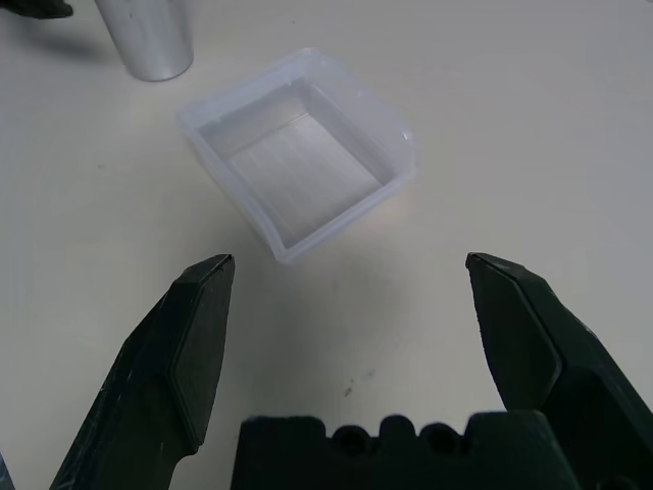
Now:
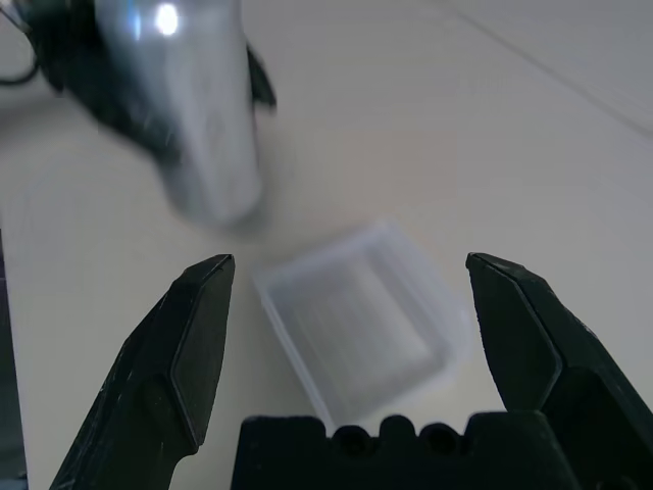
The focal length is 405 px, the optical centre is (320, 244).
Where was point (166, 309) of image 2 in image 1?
on the gripper
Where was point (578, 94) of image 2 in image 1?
out of view
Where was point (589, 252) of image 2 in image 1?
[543, 86]
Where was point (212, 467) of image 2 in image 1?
hidden
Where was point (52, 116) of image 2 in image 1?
out of view
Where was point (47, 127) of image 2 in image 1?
out of view
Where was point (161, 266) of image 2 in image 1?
[104, 148]
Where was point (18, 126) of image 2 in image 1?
out of view
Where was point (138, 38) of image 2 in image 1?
out of view
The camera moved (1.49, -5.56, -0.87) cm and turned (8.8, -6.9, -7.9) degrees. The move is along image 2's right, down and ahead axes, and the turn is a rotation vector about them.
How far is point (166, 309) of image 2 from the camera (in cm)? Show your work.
Match in image 1: it moves with the camera, so can't triangulate
Depth by eye ≈ 9.0 cm
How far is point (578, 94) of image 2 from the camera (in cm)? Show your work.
Match in image 1: out of view, so can't triangulate
Depth by eye ≈ 45.2 cm
